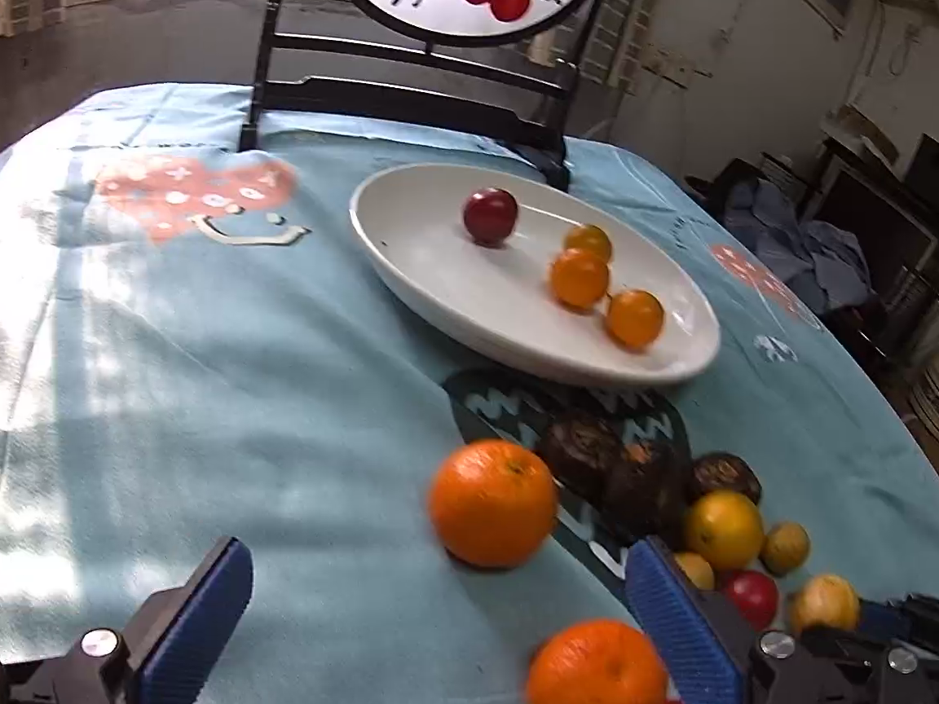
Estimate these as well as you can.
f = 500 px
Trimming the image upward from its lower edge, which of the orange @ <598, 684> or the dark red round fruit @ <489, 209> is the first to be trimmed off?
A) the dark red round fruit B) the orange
B) the orange

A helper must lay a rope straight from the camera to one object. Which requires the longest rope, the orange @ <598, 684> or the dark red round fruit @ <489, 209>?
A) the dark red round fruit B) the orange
A) the dark red round fruit

